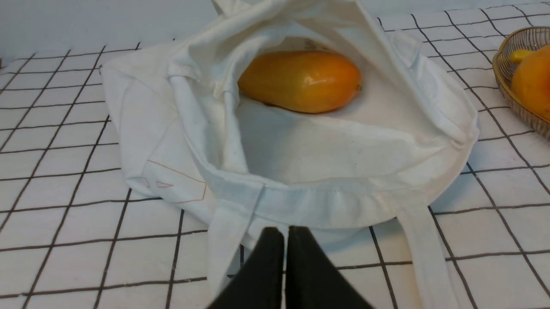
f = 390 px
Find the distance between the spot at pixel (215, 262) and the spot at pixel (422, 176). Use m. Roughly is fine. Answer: 0.16
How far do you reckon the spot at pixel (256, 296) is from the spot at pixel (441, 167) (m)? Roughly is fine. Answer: 0.25
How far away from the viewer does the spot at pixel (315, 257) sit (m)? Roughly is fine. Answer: 0.09
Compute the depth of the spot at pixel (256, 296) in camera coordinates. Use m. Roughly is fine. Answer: 0.08
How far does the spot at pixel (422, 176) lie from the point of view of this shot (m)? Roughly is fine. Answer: 0.28
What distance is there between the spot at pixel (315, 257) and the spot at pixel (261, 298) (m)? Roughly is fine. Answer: 0.02
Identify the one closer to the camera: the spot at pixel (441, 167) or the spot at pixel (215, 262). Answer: spot at pixel (215, 262)
